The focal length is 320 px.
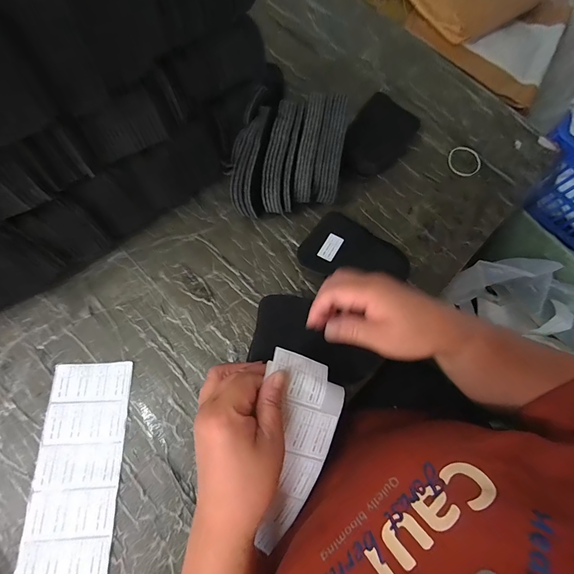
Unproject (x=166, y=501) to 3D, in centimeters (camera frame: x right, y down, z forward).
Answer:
(-12.6, 22.5, 33.1)

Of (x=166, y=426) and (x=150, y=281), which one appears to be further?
(x=150, y=281)

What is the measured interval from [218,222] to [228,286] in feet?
0.32

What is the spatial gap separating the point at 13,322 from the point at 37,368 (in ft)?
0.22

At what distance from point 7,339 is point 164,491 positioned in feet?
0.82

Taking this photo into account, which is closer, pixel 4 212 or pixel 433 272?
pixel 4 212

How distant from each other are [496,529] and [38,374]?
0.45 metres

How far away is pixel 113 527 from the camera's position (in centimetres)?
31.8

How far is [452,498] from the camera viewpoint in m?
0.22

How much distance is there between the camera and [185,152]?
38.6cm

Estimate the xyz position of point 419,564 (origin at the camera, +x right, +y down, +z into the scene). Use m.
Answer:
(0.083, 0.174, 0.198)

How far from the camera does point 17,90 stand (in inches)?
9.08

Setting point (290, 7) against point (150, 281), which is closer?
point (150, 281)

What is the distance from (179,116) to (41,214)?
0.578 ft

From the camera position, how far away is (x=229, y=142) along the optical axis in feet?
1.41

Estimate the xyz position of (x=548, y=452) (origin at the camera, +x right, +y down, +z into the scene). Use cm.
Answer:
(18.5, 11.8, 22.4)

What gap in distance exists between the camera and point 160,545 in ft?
1.04

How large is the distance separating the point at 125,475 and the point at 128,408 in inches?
2.61

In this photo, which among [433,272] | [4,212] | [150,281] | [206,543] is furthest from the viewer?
[433,272]

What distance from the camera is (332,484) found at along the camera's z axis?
302 millimetres

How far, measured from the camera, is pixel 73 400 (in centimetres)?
35.4

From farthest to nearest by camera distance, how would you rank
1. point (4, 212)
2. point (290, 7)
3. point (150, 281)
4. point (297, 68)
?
1. point (290, 7)
2. point (297, 68)
3. point (150, 281)
4. point (4, 212)

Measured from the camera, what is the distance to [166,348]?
38.5 centimetres
